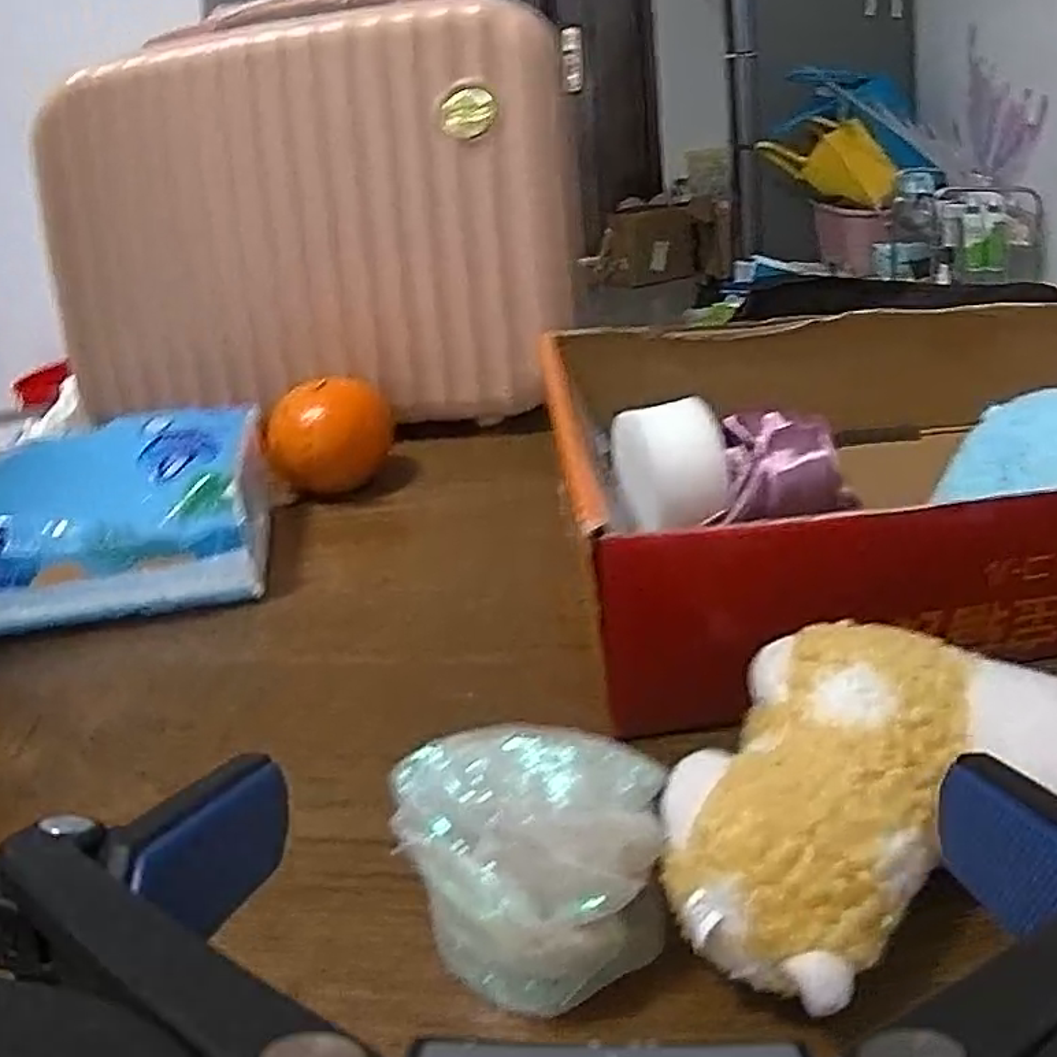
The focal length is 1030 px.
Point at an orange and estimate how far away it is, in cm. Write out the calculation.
Position in the image: (330, 433)
Edges: (329, 377), (329, 494)
Apparent span = 494 − 377 = 117 px
True span ≈ 5.8 cm
Distance from the camera = focal length × true span / apparent span = 1030 × 5.8 / 117 = 51.1 cm
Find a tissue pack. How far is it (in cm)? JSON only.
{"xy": [132, 514], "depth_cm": 37.7}
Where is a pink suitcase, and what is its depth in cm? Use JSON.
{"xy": [330, 180], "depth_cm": 49.9}
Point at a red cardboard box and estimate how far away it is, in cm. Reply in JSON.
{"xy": [1037, 575], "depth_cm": 30.1}
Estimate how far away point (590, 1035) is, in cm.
20.9
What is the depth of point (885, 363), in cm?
50.7
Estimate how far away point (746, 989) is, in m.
0.219
